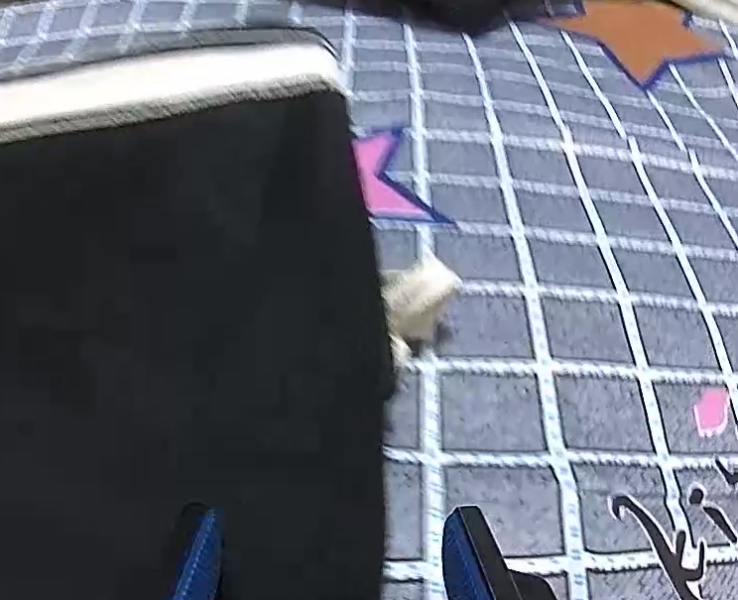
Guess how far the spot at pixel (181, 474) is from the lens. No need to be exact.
approximately 14 centimeters

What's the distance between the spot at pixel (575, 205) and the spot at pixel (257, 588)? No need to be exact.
approximately 23 centimeters

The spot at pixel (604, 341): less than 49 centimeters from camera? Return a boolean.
true

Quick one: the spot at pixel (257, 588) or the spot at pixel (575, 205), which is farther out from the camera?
the spot at pixel (575, 205)

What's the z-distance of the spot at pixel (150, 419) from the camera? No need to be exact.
approximately 15 centimeters

